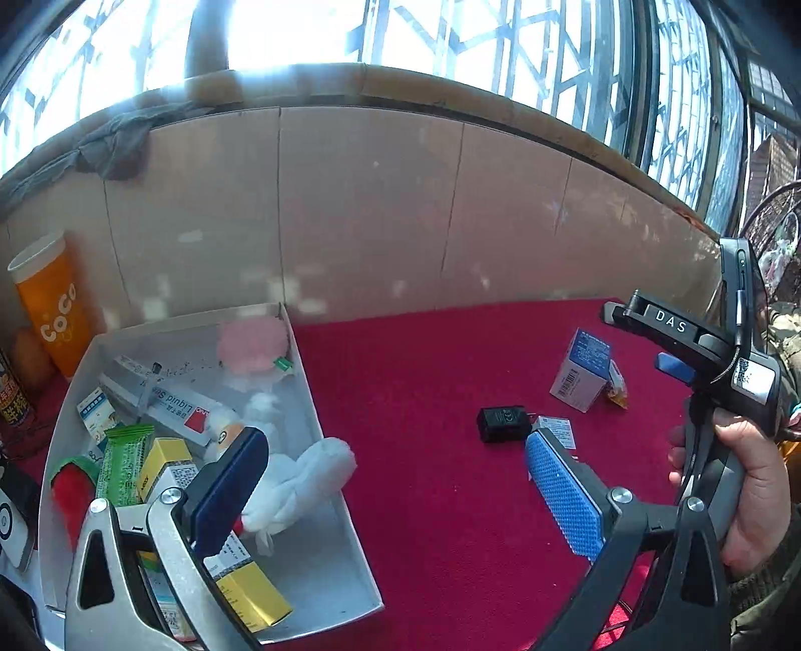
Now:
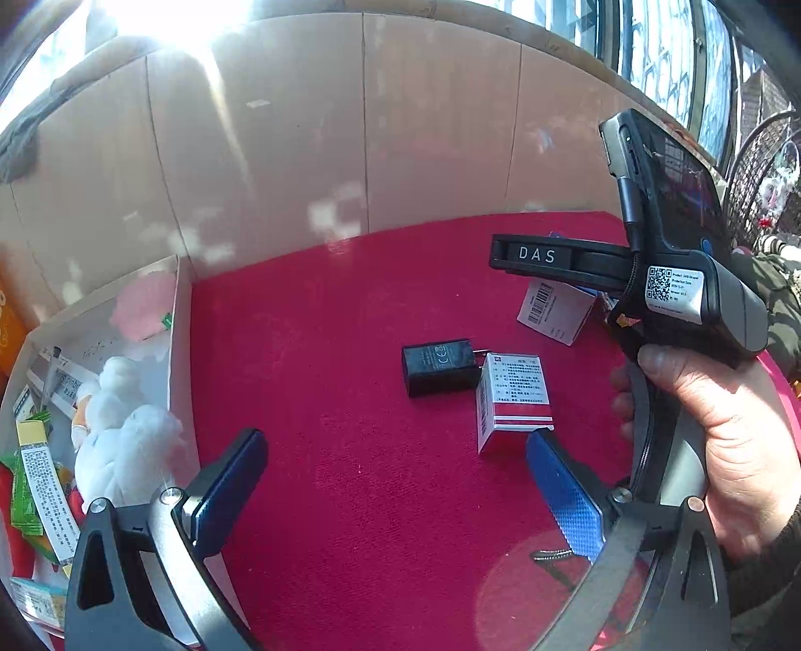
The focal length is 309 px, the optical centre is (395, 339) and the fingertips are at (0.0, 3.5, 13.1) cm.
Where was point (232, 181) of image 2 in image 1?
[338, 246]
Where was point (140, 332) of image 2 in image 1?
[250, 367]
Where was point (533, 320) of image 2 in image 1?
[562, 394]
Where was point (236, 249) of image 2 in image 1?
[328, 306]
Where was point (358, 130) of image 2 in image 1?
[444, 219]
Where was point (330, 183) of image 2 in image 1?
[415, 262]
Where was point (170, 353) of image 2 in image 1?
[310, 396]
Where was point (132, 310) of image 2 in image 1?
[245, 347]
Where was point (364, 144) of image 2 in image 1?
[447, 231]
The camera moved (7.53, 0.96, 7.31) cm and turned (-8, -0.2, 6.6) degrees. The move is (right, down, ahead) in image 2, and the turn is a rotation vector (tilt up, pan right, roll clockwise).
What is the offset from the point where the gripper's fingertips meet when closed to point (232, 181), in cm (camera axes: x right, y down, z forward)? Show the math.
Match in image 1: (338, 246)
Lens distortion: too large to triangulate
Depth ≈ 22.6 cm
Right of the camera ≈ -14.9 cm
Down from the camera ≈ -14.5 cm
Offset = (right, down, depth) − fingertips = (-14.9, -14.5, 22.6) − (0.0, 3.5, 13.1) = (-14.9, -18.0, 9.5) cm
Is that point where the fingertips would close? no
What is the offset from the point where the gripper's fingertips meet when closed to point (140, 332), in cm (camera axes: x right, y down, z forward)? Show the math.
Match in image 1: (250, 367)
Lens distortion: too large to triangulate
Depth ≈ 19.1 cm
Right of the camera ≈ -21.2 cm
Down from the camera ≈ -0.6 cm
Offset = (right, down, depth) − fingertips = (-21.2, -0.6, 19.1) − (0.0, 3.5, 13.1) = (-21.2, -4.1, 6.0) cm
Is that point where the fingertips would close? no
